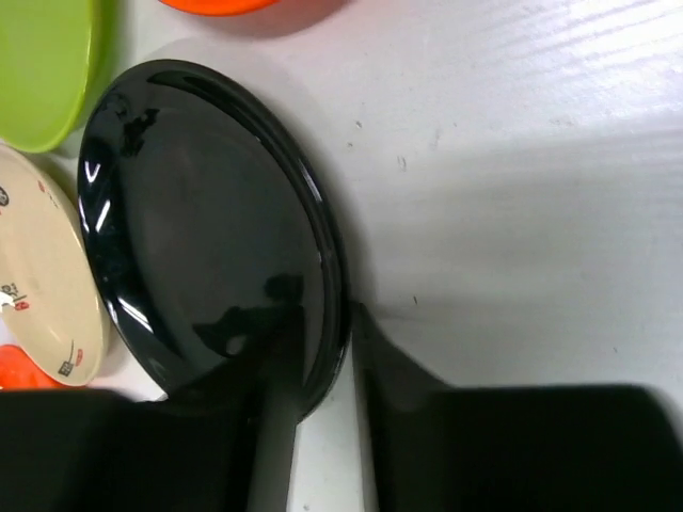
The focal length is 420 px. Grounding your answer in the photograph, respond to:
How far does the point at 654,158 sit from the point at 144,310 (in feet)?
0.67

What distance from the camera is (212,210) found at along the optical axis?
16.2 cm

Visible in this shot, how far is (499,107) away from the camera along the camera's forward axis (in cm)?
10.9

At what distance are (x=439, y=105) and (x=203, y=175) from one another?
9.1 cm

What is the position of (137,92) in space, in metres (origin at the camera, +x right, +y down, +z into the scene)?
(-0.076, -0.062, 0.154)

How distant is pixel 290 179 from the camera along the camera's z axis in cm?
13.3

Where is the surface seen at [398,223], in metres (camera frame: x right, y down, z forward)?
(0.017, -0.011, 0.134)

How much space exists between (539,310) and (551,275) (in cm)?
1.1

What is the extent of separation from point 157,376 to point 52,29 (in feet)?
0.55

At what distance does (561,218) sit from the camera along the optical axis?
109 mm

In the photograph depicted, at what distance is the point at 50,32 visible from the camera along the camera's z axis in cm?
19.4

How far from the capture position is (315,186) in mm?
132

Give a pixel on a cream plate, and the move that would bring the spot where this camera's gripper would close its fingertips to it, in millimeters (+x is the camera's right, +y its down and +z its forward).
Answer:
(37, 267), offset (-201, -14, 132)

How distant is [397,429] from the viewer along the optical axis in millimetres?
43

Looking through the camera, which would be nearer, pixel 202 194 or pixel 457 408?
pixel 457 408

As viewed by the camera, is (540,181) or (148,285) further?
(148,285)

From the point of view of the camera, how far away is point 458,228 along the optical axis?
0.12 m

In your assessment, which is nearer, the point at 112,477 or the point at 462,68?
the point at 112,477
